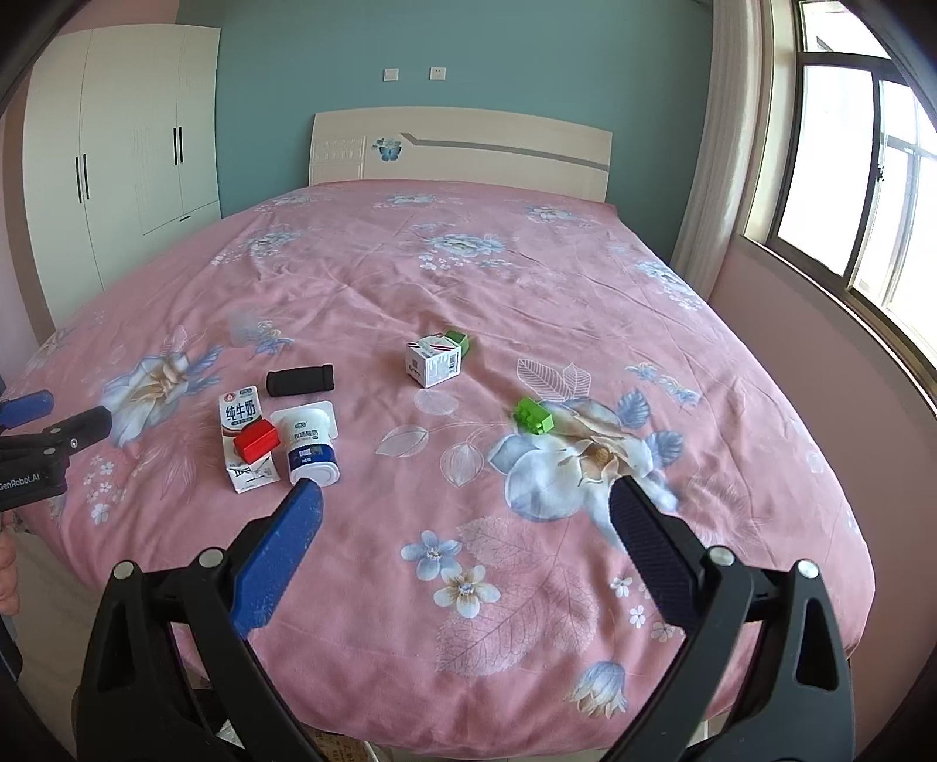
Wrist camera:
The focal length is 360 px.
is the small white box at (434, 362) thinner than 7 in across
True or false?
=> true
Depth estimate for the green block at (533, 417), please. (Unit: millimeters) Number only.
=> 397
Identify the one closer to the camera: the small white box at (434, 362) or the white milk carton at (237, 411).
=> white milk carton
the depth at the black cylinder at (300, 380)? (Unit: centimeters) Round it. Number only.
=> 41
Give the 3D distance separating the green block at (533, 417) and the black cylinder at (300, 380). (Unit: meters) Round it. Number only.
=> 0.28
